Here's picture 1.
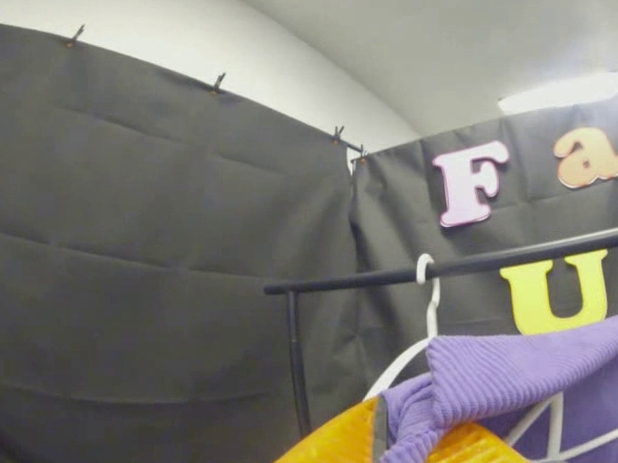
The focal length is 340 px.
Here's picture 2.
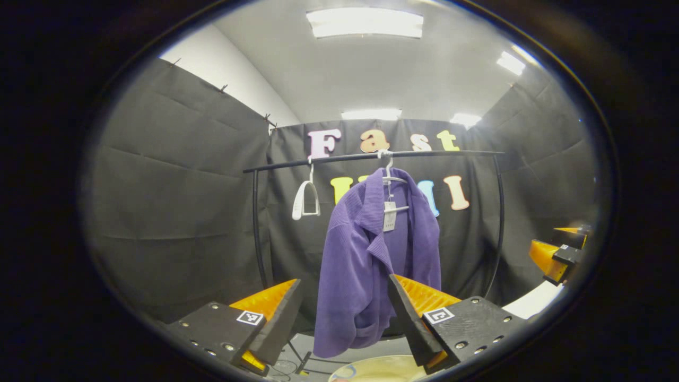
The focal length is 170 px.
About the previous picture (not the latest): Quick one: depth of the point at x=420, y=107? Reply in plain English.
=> It's roughly 232.7 cm from the lens.
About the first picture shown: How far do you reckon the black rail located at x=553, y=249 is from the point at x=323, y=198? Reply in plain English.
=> About 94.2 cm apart.
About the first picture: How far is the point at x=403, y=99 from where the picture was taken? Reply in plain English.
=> Around 227.3 cm.
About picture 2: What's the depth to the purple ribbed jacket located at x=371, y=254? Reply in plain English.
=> Close to 33.8 cm.
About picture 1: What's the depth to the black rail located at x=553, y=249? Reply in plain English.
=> I'd say 21.8 cm.
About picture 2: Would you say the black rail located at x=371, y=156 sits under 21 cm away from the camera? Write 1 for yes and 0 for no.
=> 0
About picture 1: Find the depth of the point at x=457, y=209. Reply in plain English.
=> The camera is 94.5 cm from the point at x=457, y=209.
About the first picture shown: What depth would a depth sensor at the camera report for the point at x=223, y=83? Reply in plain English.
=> Close to 104.6 cm.
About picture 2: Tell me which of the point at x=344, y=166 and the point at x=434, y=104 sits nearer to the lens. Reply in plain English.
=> That's the point at x=344, y=166.
